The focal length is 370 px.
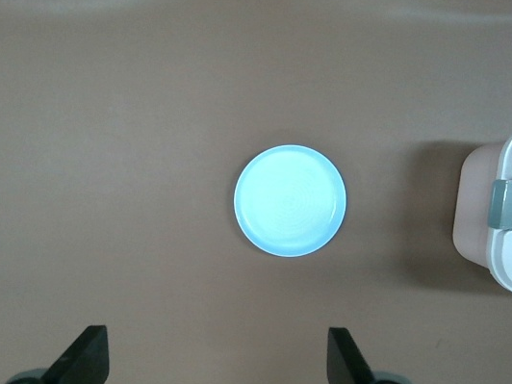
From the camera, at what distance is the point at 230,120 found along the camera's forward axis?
635mm

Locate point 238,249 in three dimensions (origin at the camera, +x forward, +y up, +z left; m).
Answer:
(0.640, -0.100, 0.029)

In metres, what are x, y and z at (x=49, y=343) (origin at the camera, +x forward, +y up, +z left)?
(0.628, -0.266, 0.364)

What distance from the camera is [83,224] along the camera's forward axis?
627 millimetres

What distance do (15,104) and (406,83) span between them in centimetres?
66.3

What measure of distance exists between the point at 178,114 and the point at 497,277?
0.534m

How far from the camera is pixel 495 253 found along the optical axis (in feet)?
1.658

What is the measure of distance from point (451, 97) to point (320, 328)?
1.497 ft

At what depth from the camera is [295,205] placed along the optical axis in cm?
63.7

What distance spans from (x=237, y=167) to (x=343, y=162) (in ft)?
0.599

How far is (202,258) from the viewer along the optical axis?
0.637 metres

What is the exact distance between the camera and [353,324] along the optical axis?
2.140 ft

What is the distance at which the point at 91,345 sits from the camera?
0.427ft

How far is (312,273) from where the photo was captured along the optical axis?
647 millimetres

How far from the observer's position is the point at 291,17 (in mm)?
636

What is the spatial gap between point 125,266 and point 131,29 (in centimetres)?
40.3

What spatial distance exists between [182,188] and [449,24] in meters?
0.528

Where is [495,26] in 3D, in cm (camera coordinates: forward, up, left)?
(65.3, 27.8, -40.2)
